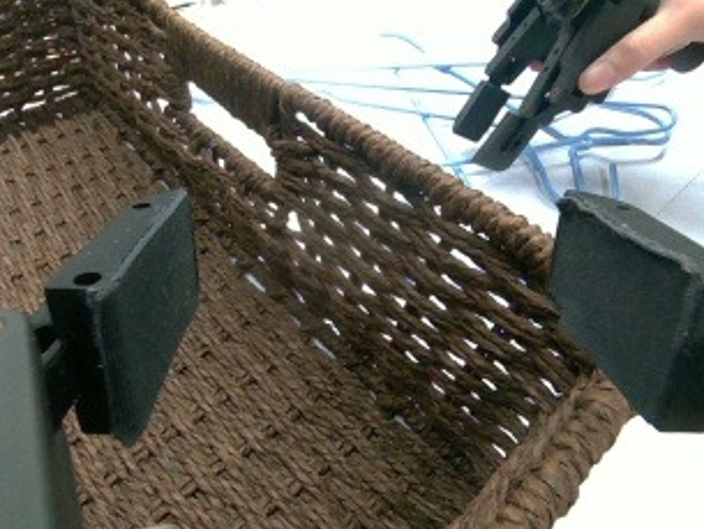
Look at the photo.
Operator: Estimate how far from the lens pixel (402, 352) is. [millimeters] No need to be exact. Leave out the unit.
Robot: 196
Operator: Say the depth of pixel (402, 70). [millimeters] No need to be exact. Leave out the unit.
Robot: 443
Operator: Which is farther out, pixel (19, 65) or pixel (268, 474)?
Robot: pixel (19, 65)
